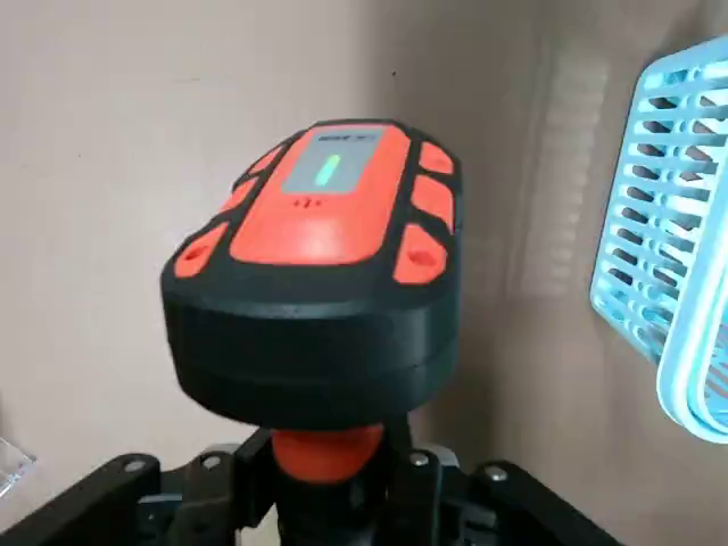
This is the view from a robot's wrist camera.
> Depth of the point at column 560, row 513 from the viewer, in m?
0.092 m
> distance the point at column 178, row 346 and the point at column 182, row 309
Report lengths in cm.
0.9 cm
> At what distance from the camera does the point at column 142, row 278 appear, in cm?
44.7 cm
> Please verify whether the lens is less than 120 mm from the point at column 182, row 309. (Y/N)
Y
